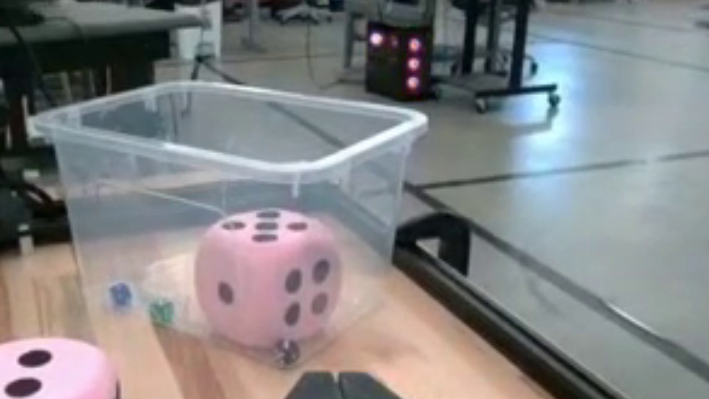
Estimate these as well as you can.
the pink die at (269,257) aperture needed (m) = 0.104
